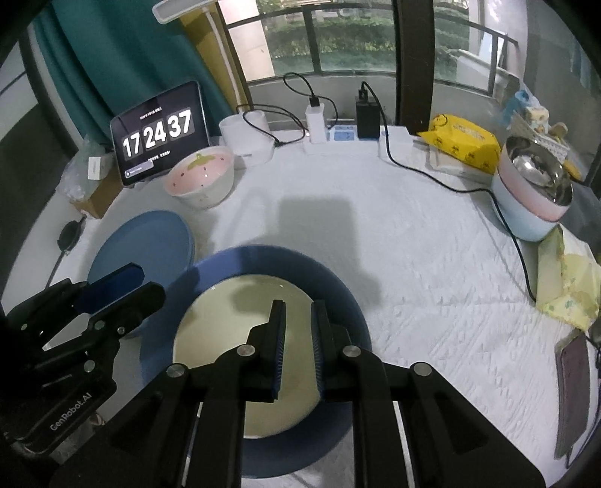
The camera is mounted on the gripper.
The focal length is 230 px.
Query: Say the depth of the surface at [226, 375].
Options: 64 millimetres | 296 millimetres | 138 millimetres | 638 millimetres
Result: 64 millimetres
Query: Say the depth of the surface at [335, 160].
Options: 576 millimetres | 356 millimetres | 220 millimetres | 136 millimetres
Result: 356 millimetres
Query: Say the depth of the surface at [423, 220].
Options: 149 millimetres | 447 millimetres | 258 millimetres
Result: 258 millimetres
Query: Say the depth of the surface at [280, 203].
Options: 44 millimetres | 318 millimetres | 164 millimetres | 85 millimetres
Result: 318 millimetres
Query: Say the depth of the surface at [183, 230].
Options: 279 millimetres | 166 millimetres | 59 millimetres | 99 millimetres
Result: 279 millimetres
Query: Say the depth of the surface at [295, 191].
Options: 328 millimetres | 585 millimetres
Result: 328 millimetres
